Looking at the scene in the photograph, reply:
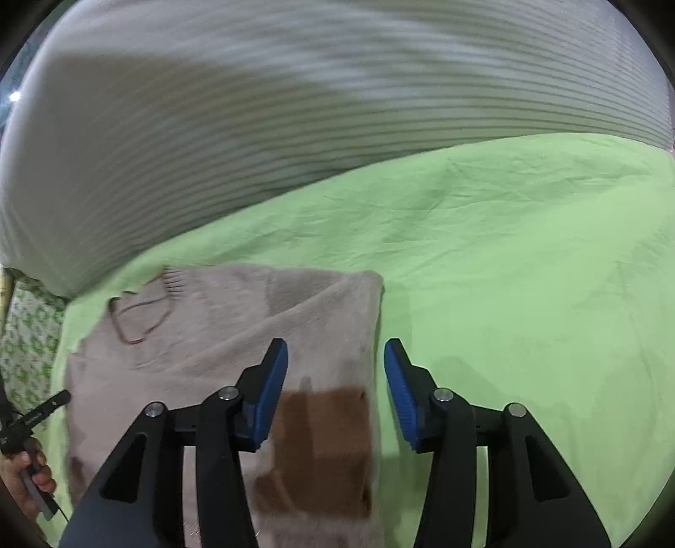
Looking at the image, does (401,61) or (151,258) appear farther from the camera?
(151,258)

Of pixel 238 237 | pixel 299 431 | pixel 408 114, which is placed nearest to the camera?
pixel 299 431

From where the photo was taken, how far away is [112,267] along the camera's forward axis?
0.264 m

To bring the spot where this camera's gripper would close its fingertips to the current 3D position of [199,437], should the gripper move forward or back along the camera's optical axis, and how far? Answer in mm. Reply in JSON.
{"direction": "back", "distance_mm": 72}

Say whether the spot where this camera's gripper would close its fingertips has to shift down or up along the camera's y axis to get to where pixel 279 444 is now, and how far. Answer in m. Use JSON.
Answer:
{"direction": "down", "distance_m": 0.061}

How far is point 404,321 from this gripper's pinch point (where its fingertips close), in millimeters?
48

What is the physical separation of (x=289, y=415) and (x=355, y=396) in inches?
1.65

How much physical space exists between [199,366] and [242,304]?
0.062 meters

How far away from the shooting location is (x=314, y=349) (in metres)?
0.155

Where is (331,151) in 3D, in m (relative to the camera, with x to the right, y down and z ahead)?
(-0.003, -0.106, 0.195)

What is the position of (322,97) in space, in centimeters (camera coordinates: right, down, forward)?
(-0.9, -13.8, 16.0)

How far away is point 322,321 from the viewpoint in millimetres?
162

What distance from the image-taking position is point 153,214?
215 mm

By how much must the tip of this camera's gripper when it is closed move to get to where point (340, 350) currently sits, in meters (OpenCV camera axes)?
(0.002, 0.004, 0.020)

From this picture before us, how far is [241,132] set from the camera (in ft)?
0.566

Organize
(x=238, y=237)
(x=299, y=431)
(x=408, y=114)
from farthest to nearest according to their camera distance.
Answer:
(x=238, y=237) → (x=408, y=114) → (x=299, y=431)

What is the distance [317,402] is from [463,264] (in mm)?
125

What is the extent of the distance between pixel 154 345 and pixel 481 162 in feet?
1.108

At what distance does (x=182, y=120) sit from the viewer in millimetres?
152

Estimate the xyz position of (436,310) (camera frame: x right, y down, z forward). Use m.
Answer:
(0.061, 0.017, 0.149)

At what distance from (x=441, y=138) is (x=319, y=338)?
7.56 inches

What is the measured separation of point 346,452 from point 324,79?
243mm

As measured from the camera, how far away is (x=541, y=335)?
0.117 meters

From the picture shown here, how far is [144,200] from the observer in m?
0.201

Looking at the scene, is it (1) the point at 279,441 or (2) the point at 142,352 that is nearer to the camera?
(1) the point at 279,441

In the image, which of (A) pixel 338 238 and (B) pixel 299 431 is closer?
(B) pixel 299 431

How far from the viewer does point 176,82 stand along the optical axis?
126 mm
